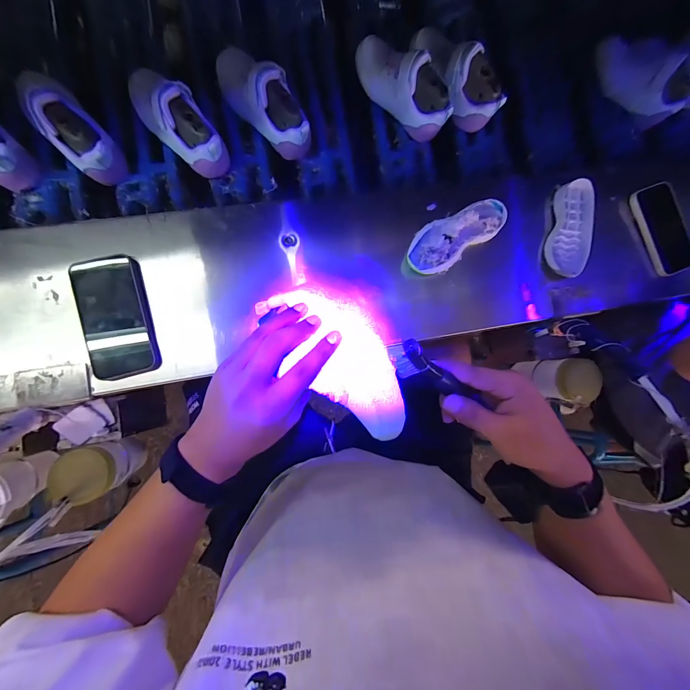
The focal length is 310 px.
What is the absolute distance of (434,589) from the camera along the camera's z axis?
0.249m

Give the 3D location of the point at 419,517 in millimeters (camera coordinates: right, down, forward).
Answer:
(77, 178, 320)

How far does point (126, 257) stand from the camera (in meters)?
0.431

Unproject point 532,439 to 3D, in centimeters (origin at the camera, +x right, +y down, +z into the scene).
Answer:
(17.3, 8.7, 28.5)

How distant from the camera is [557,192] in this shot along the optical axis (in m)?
0.524

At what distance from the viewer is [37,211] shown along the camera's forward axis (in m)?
0.468

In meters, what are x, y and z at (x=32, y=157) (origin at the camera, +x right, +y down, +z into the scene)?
(-0.459, -0.276, 0.456)

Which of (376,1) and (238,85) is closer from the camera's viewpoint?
(238,85)

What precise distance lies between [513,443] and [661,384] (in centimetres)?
53.2

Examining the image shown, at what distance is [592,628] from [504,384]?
190 millimetres

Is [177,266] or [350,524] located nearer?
[350,524]

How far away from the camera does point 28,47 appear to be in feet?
1.561

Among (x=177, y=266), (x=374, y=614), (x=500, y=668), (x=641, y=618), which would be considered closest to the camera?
(x=500, y=668)

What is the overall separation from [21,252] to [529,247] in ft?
2.674

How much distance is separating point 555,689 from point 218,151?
64.5 centimetres

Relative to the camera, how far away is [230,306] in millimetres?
475

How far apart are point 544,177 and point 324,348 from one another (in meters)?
0.626

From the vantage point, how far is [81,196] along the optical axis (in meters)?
0.474

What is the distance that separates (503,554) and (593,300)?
44.4 centimetres

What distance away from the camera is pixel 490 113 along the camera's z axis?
1.659 ft

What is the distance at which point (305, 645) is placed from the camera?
221 millimetres

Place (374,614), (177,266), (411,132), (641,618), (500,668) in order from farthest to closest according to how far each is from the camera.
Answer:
(411,132)
(177,266)
(641,618)
(374,614)
(500,668)

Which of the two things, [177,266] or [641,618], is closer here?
[641,618]
